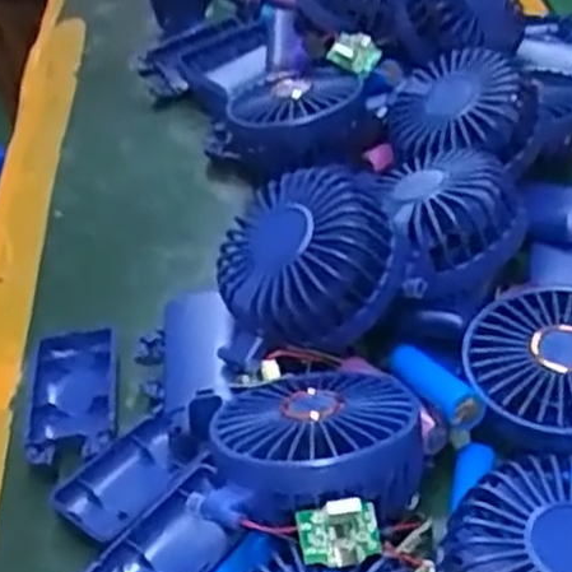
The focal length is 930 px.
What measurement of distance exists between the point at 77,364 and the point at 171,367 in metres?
0.071

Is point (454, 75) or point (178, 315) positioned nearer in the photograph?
point (178, 315)

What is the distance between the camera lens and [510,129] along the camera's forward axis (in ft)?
1.752

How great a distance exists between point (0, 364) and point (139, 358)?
0.083 metres

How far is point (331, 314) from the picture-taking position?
43.4 cm

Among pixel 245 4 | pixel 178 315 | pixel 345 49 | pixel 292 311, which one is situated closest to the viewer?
pixel 292 311

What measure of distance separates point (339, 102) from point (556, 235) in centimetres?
16.4

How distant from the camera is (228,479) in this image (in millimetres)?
365

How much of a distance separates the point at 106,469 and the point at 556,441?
0.696 feet

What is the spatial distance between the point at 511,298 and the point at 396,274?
5.9cm

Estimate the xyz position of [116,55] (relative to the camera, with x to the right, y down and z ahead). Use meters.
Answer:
(-0.145, -0.195, 0.837)

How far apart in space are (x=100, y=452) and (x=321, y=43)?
1.154ft

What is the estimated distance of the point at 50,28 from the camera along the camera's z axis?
0.939 m

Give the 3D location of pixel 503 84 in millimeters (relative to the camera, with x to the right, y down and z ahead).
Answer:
(126, -114, 548)

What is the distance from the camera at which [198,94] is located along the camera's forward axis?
0.750m

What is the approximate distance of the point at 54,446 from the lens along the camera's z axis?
460 millimetres

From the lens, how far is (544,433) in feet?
1.287

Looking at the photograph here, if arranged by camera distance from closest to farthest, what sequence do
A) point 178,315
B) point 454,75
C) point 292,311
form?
point 292,311 < point 178,315 < point 454,75

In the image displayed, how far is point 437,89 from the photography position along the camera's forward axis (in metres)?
0.566

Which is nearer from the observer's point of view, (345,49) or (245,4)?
(345,49)

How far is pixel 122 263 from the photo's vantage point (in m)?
0.616

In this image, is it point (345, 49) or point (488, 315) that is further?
point (345, 49)

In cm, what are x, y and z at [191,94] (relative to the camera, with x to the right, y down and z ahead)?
(-7.3, -14.6, 75.5)
